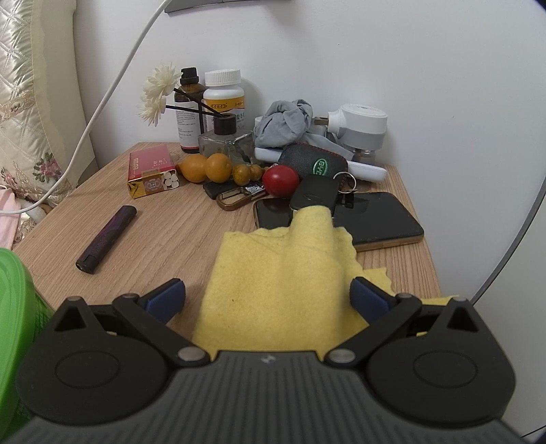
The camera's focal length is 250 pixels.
Input: Which is nearest the camera out of the yellow cloth at (x=280, y=283) and the point at (x=140, y=217)? It may not be in the frame, in which case answer "skip".
Output: the yellow cloth at (x=280, y=283)
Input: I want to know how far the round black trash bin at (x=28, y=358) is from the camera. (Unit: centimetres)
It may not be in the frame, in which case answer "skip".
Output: skip
Input: Range to the point at (x=168, y=255)? (Unit: centimetres)
Output: 18.2 cm
Input: Tell me how far into the scene the point at (x=313, y=411) sits, measured from the camera. (Unit: centimetres)
Output: 3.9 cm
